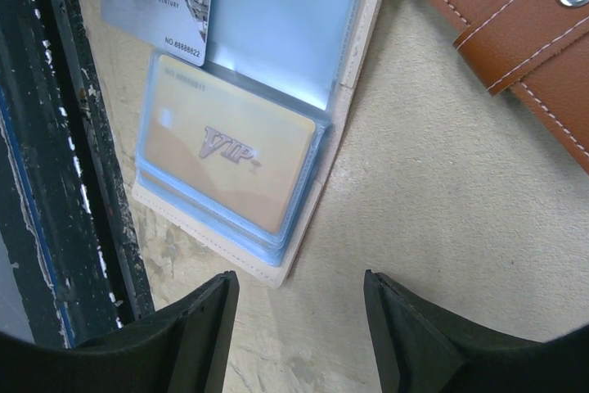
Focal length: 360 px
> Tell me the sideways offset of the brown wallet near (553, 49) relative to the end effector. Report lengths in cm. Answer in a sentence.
Centering the tool tip on the brown wallet near (553, 49) calls for a sideways translation of 6.9 centimeters right.
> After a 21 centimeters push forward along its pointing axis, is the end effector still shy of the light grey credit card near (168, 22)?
no
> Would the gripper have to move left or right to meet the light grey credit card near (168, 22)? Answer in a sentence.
The side of the gripper that the light grey credit card near (168, 22) is on is the left.
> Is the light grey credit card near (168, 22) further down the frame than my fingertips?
No.
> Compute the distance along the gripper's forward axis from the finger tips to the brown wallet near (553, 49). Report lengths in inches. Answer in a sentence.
The approach depth from the fingertips to the brown wallet near (553, 49) is about 0.5 inches.
